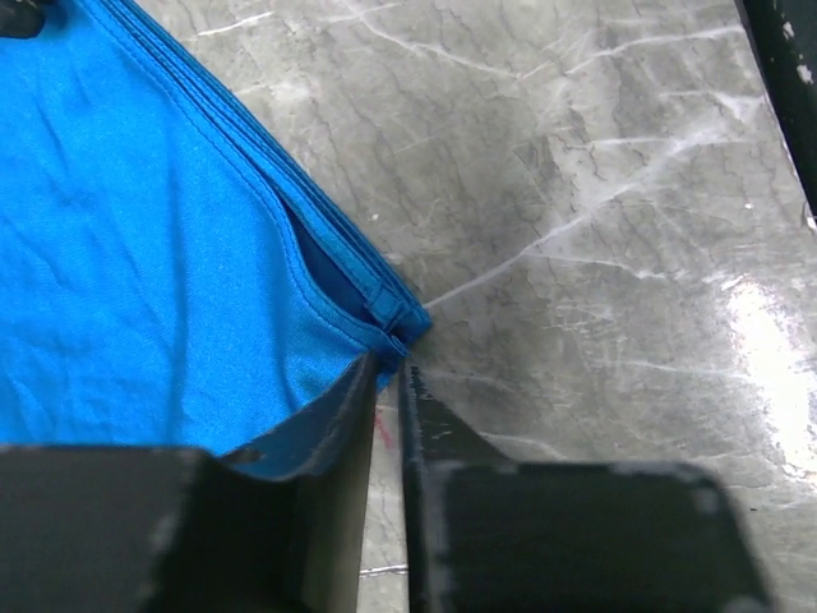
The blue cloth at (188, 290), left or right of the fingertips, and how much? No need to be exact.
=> Left 8 cm
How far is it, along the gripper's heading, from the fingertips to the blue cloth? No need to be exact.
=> 4 cm
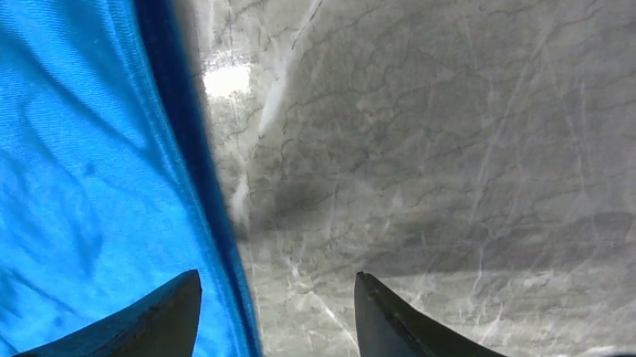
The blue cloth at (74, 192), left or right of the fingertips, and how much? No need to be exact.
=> Left 7 cm
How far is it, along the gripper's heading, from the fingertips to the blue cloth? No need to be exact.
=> 3 cm
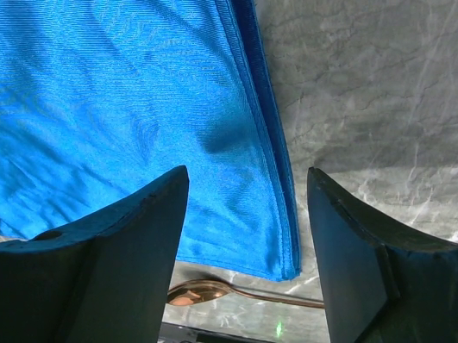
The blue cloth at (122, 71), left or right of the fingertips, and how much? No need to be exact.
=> Left 5 cm
